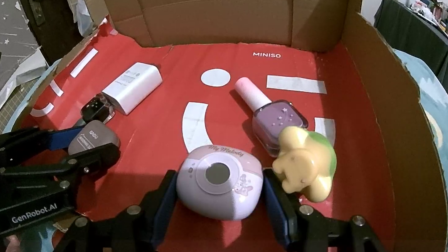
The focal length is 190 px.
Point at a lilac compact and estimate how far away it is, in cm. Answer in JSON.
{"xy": [219, 186], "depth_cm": 9.7}
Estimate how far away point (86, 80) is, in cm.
21.0
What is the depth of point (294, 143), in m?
0.10
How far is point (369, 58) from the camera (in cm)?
12.0
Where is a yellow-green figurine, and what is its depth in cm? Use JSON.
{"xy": [306, 167], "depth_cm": 8.7}
